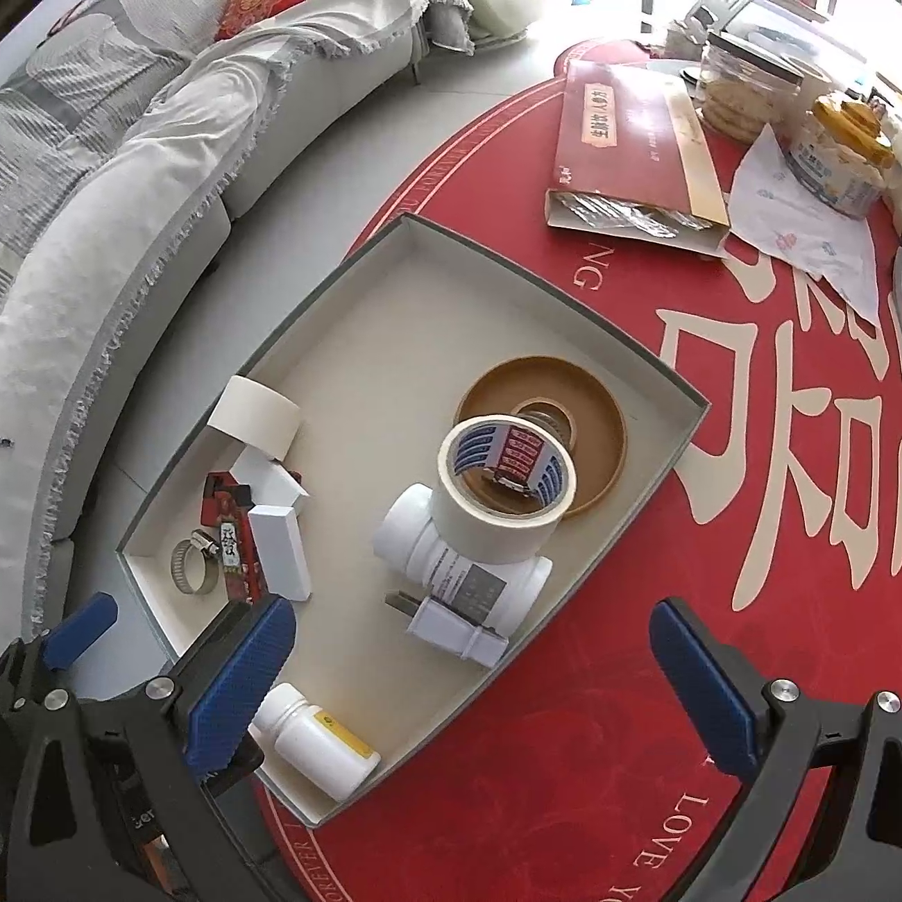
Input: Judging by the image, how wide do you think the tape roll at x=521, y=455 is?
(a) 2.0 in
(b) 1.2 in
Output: a
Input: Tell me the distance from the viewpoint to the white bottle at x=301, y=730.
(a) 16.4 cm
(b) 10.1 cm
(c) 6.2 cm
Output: a
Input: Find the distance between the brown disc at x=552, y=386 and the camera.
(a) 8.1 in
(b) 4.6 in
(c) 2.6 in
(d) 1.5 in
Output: a
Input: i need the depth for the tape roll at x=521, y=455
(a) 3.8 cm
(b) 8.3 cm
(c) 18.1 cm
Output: c
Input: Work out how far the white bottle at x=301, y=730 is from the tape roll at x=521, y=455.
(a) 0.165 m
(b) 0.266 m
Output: a
